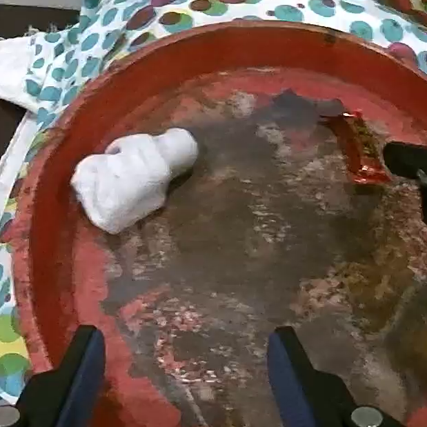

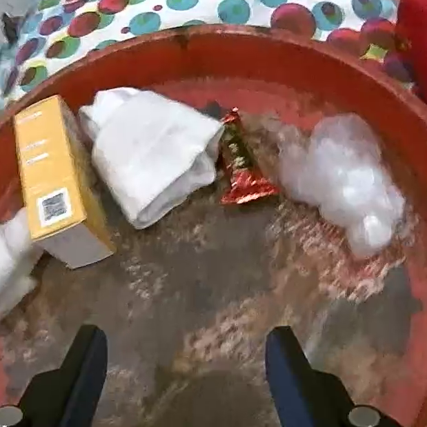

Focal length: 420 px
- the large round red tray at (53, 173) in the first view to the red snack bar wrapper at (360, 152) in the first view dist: 18.9 cm.
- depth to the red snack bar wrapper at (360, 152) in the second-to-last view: 25.3 cm.
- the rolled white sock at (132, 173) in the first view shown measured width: 4.5 cm.
